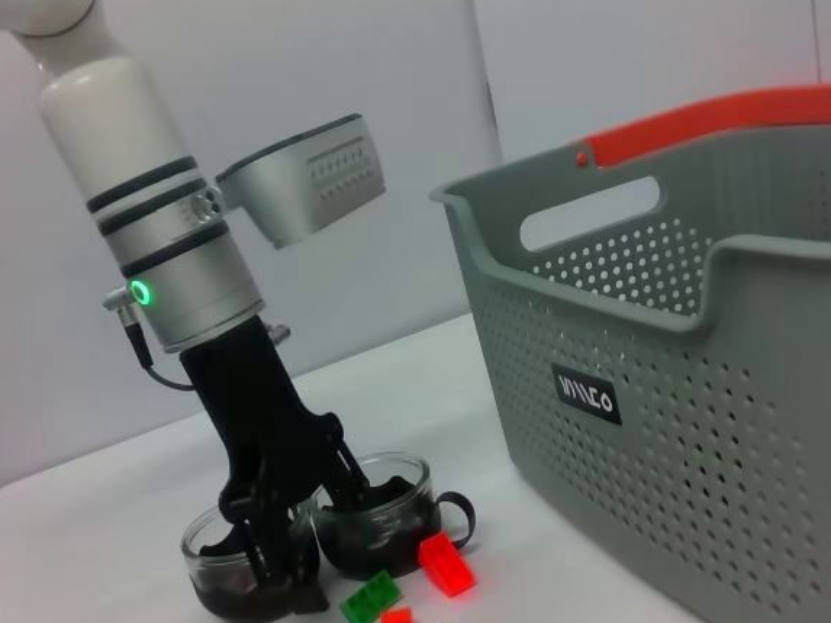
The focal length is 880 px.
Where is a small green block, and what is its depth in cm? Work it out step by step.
Location: (377, 594)
Opposite edges: (348, 620), (394, 582)
Size in the image = sqrt((394 - 348)**2 + (620 - 582)**2) = 60 px
Actual size ~ 3.5 cm
Depth = focal length * actual size / size in the image = 880 * 3.5 / 60 = 51.3 cm
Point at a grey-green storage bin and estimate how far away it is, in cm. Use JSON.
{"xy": [654, 344], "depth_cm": 36.7}
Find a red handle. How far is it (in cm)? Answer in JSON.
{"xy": [794, 105], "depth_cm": 58.7}
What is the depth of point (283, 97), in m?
0.872
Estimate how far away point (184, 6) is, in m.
0.826
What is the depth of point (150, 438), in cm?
87.6
